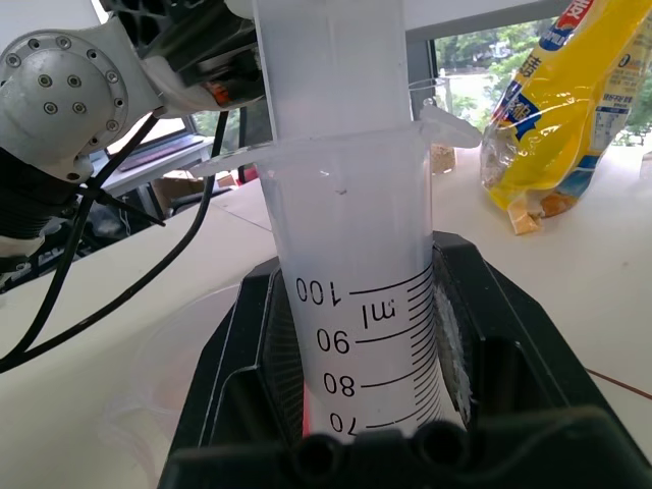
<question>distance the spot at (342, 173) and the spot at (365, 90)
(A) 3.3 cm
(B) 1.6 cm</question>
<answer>B</answer>
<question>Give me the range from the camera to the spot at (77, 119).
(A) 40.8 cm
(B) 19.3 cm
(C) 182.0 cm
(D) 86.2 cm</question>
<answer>B</answer>
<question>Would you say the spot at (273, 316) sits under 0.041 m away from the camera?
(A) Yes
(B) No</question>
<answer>B</answer>
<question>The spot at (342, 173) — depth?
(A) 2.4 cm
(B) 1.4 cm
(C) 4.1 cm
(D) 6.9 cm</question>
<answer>D</answer>
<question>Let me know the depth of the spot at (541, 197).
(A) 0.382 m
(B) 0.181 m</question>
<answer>A</answer>
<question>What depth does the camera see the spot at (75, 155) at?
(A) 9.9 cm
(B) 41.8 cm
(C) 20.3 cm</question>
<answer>C</answer>
